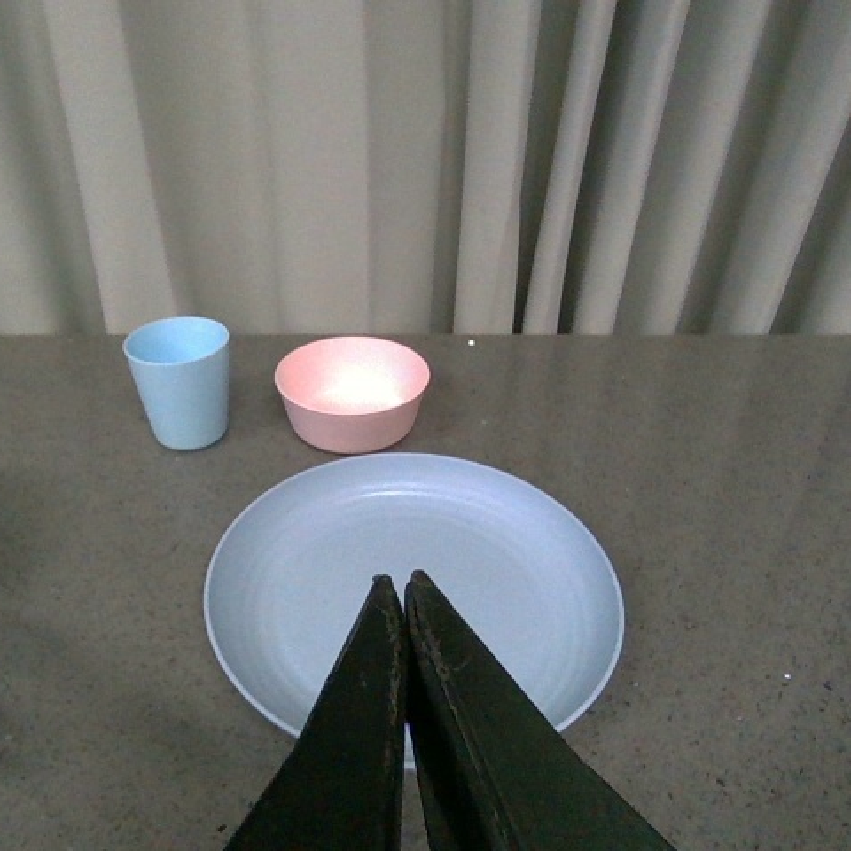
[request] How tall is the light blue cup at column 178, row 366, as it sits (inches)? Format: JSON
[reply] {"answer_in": 3.3}
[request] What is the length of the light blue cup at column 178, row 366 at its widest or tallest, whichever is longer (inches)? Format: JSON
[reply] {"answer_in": 4.0}
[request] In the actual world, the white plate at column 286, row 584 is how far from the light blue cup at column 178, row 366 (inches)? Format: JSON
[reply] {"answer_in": 6.8}
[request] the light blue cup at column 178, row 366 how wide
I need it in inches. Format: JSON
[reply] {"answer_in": 2.6}
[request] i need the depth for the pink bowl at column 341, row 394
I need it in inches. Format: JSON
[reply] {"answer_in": 23.4}
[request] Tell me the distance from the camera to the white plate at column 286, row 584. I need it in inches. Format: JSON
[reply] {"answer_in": 16.3}
